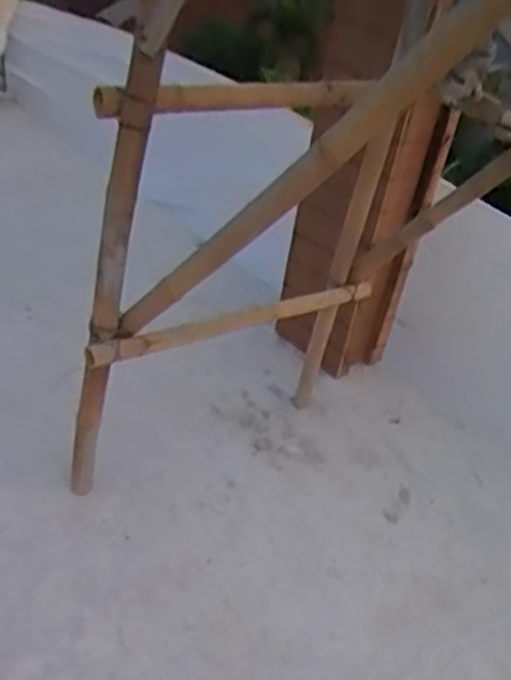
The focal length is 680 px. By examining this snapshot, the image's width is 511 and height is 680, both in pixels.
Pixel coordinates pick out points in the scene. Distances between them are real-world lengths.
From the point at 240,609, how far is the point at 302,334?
1.120 meters

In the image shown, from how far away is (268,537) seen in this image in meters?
1.973

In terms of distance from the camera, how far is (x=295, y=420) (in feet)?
7.935

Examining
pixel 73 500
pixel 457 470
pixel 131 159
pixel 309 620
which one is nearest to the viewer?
pixel 131 159

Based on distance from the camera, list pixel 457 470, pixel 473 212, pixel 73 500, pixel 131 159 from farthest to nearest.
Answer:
pixel 473 212
pixel 457 470
pixel 73 500
pixel 131 159

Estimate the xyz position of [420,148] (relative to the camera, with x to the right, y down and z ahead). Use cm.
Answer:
(51.4, -58.8, 220.9)

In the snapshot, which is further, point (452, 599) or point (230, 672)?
point (452, 599)

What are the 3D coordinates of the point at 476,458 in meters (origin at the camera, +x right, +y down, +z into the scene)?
(0.774, 0.417, 2.336)

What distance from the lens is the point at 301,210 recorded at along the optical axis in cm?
249.0

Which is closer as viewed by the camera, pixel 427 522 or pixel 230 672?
pixel 230 672

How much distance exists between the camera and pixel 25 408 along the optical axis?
2.309 meters

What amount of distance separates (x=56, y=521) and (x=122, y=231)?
885 mm

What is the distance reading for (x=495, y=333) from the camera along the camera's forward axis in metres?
2.548

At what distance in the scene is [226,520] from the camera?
2009 mm

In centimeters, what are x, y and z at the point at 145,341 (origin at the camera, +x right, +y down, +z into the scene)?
(-27.6, 0.9, 174.9)

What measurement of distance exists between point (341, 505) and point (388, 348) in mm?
769

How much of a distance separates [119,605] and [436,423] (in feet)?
4.377

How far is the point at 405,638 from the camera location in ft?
5.721

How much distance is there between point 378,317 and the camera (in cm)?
256.4

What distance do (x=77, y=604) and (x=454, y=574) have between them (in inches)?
41.97

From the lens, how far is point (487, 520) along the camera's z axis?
207.7 centimetres

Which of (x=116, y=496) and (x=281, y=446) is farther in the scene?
(x=281, y=446)

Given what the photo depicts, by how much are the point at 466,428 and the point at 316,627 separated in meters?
1.058
